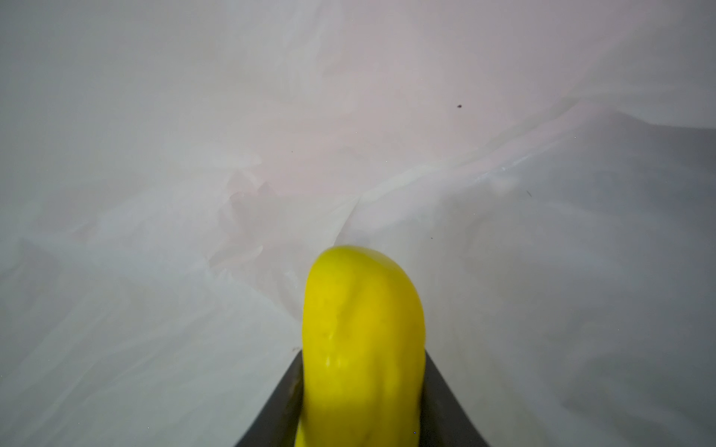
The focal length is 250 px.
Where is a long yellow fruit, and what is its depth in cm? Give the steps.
Location: (364, 320)
Edges: (303, 345), (424, 352)
Size in pixels = √((424 − 303)² + (352 − 345)²) = 121 px
Real size ≈ 3.5 cm
Depth = focal length × real size / size in pixels = 250 × 3.5 / 121 = 7.2 cm
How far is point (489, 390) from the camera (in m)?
0.14
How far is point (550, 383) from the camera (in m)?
0.13
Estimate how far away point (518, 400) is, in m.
0.13
